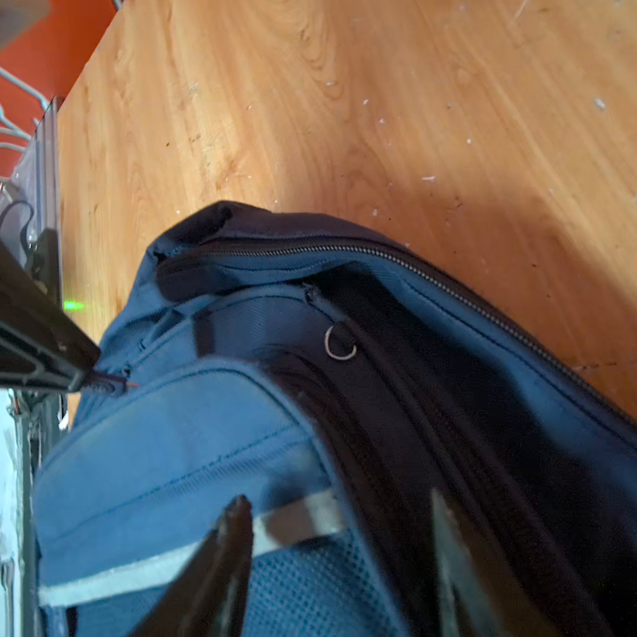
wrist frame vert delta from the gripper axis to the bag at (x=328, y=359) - 0.02m up
